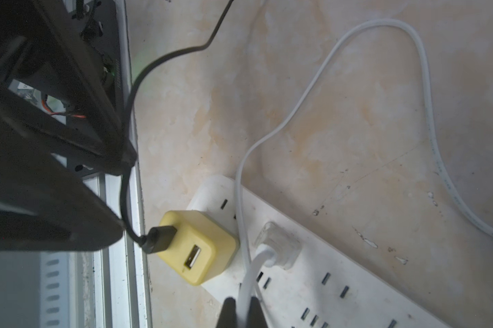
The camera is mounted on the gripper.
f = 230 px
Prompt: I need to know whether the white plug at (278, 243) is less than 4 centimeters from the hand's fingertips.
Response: No.

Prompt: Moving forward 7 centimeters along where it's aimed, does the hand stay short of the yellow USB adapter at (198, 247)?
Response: No.

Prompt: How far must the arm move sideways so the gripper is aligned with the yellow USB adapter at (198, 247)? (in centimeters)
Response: left 2.6

